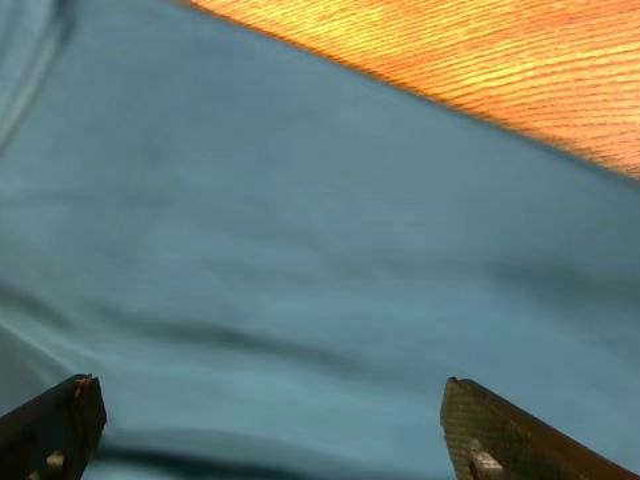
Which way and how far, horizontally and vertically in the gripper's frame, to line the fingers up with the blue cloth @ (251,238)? To center the blue cloth @ (251,238) on the tool axis, the gripper moves 13 millimetres to the left and 30 millimetres down.
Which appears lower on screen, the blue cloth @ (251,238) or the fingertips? In the picture, the fingertips appear lower than the blue cloth @ (251,238).
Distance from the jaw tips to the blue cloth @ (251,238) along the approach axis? The approach depth from the fingertips to the blue cloth @ (251,238) is about 149 millimetres.
